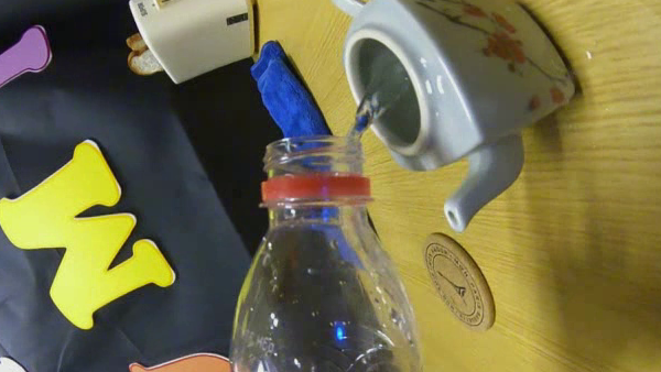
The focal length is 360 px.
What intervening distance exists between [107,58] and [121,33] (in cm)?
6.3

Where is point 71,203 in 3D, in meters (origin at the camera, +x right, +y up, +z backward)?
(-0.480, -0.002, -0.522)

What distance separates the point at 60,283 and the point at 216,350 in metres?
0.371

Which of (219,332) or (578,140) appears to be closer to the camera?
(578,140)

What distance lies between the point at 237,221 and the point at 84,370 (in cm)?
56.3

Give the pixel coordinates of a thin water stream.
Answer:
[362, 115]

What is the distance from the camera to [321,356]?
0.075 metres

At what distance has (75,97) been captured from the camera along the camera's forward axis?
512 mm

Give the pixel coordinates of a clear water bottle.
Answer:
[327,326]

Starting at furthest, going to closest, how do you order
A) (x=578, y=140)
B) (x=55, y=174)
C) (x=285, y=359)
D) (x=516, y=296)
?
(x=55, y=174) → (x=516, y=296) → (x=578, y=140) → (x=285, y=359)

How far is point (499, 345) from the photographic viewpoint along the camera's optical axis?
24.9 cm

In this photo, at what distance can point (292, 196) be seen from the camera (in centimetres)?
8.8

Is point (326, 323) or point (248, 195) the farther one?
point (248, 195)

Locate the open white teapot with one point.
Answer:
[454, 84]

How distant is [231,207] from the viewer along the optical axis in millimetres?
586

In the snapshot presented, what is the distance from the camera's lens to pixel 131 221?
1.806ft

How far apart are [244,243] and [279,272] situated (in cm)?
53.1

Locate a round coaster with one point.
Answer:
(459, 282)

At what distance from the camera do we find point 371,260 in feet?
0.296

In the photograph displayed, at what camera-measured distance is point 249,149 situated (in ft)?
1.952

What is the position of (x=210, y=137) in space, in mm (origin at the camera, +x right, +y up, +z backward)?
(-203, 104, -578)
